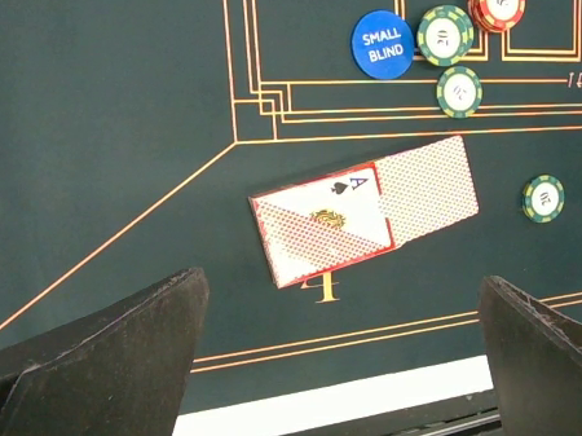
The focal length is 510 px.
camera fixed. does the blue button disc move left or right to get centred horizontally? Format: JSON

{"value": "left"}

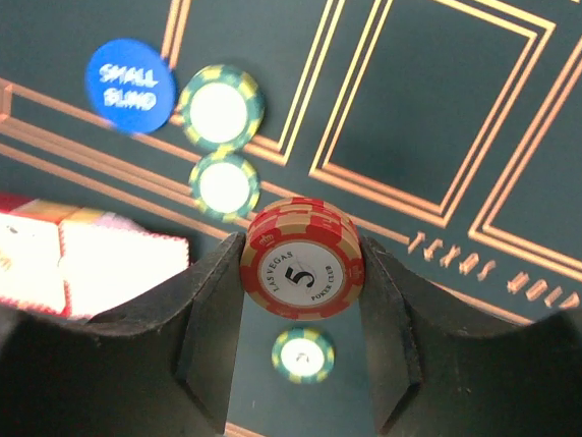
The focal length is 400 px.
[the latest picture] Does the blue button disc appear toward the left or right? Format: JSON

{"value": "left"}

